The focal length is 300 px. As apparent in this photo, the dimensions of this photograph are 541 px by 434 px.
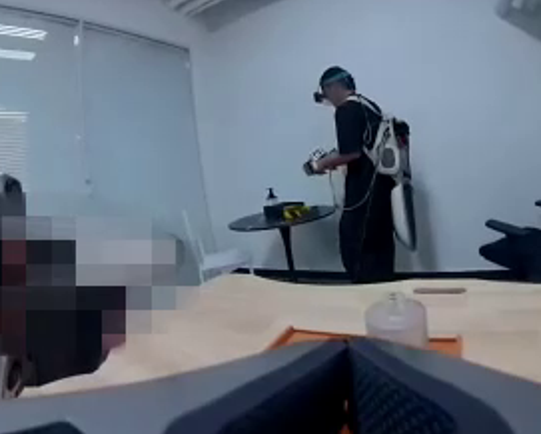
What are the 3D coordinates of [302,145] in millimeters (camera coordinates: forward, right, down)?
(2340, 241, -567)

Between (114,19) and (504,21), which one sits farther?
(114,19)

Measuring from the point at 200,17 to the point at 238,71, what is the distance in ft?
2.674

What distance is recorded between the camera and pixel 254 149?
2.578 meters

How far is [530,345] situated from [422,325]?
9.65 inches

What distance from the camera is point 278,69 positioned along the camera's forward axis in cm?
235.1

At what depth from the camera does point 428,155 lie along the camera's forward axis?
1832 millimetres

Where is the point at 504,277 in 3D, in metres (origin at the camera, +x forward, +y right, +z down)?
(1.651, 1.553, 0.450)

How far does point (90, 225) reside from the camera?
6.813 feet

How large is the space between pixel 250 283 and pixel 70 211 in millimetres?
1685

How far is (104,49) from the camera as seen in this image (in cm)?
208.1

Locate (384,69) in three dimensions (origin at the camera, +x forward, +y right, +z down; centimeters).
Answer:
(189.4, 78.0, -106.4)

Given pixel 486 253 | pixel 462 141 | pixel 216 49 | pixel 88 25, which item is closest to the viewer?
pixel 486 253

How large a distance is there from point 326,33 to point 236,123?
1084mm

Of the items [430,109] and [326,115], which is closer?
[430,109]

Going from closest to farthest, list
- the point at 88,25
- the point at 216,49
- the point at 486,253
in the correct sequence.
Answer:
1. the point at 486,253
2. the point at 88,25
3. the point at 216,49

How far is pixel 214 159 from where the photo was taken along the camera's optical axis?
2.820 meters

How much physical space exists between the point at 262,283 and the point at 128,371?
443 mm

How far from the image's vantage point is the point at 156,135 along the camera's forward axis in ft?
8.152

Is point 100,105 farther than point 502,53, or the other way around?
point 100,105

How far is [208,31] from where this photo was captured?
271.8cm

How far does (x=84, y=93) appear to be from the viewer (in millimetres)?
2012

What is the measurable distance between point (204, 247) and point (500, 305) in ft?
8.591
